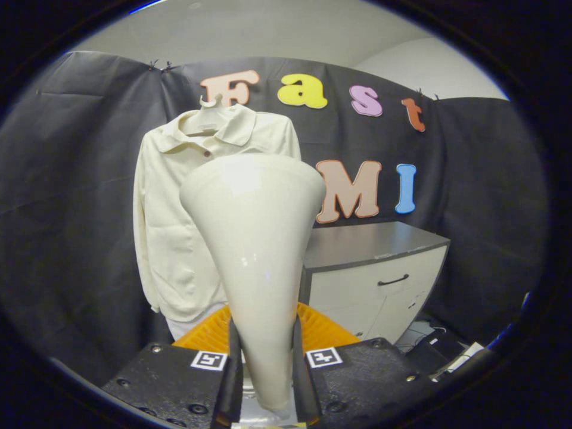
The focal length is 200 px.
Operator: What depth would a depth sensor at the camera report for the white cabinet @ <376, 279> in inches?
Robot: 17.7 inches
Operator: Let me know whether the surface at <378, 286> is farther from the camera than 43 inches. (Y/N)
Robot: N
Operator: How far into the scene is the surface at <108, 192>, counting from the camera in inches?
Robot: 17.4 inches
